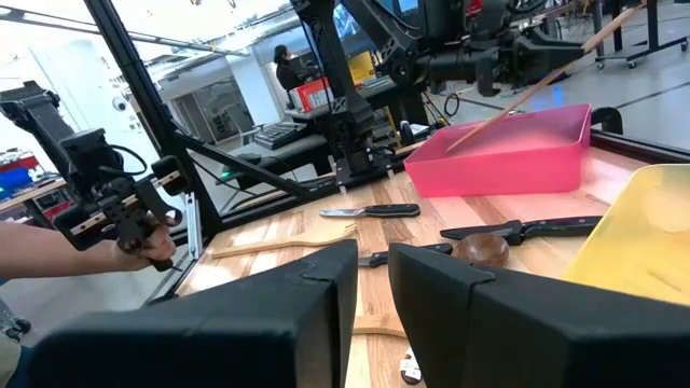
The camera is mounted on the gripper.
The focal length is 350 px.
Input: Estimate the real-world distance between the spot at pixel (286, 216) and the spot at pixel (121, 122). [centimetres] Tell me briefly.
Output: Estimated: 425.4 cm.
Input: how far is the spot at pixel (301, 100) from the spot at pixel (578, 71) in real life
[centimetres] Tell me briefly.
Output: Roughly 484.4 cm in a straight line.
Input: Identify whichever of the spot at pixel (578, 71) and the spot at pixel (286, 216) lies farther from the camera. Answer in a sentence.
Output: The spot at pixel (578, 71) is more distant.
